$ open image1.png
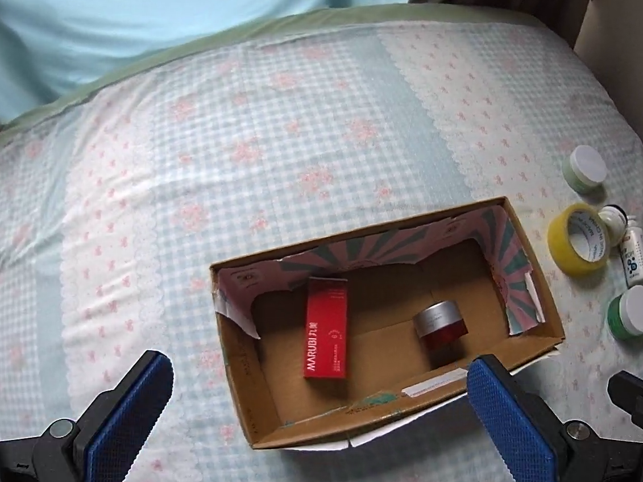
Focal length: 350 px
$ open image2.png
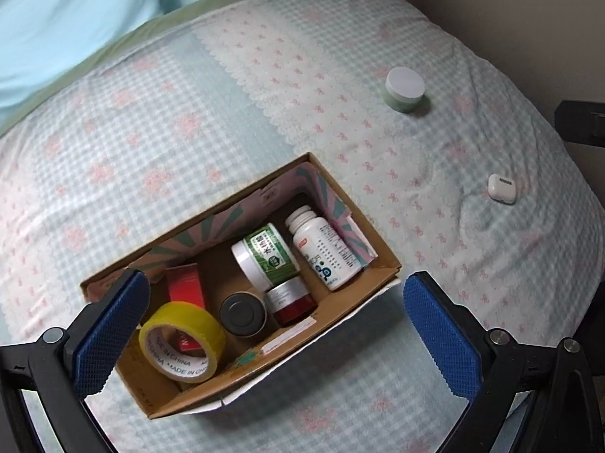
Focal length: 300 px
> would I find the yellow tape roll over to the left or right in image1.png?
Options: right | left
right
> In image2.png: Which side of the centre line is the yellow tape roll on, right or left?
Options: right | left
left
